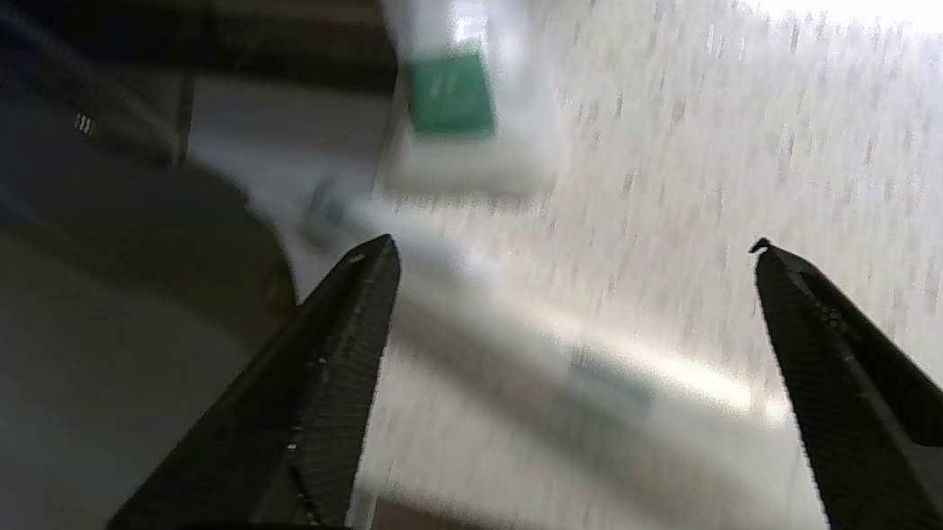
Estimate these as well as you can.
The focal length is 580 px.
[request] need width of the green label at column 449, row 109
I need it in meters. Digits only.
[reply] 0.026
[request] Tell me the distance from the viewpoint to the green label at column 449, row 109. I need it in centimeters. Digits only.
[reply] 18.7
